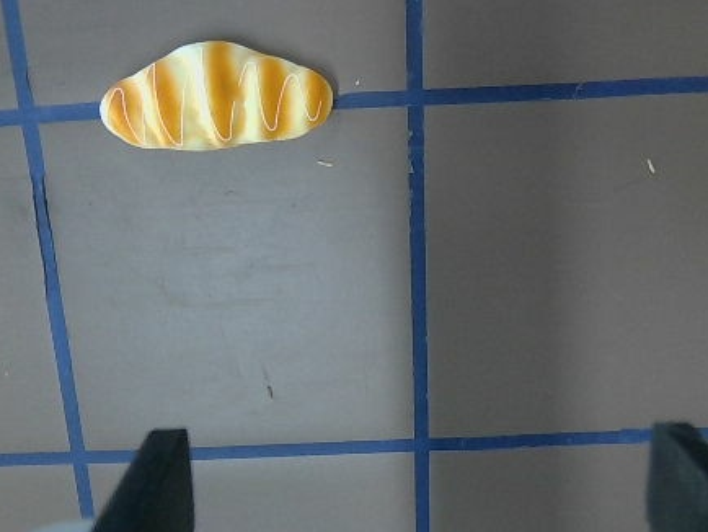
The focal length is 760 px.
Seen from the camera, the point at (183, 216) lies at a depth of 49.4 cm.
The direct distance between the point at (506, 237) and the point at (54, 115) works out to 29.6 cm.
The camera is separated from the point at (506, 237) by 49.6 cm.
